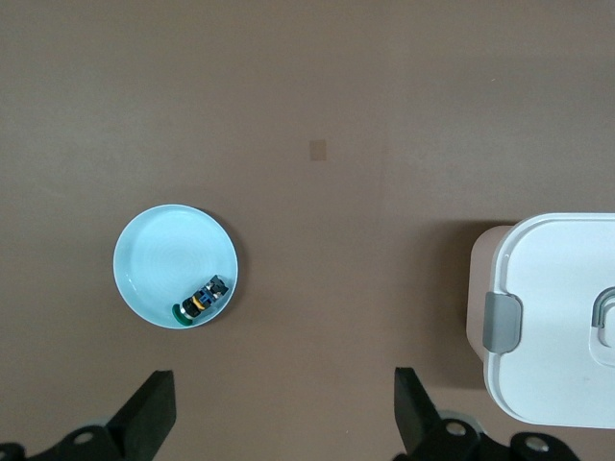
* **3D dist the point at x=107, y=376 to the point at x=239, y=149 (centimeters):** 41
* **the point at x=139, y=230 camera range (centimeters):** 56
* **depth of the point at x=239, y=149 (centimeters):** 54
* **the point at x=294, y=104 vs the point at x=503, y=377 nearer camera:** point at x=503, y=377
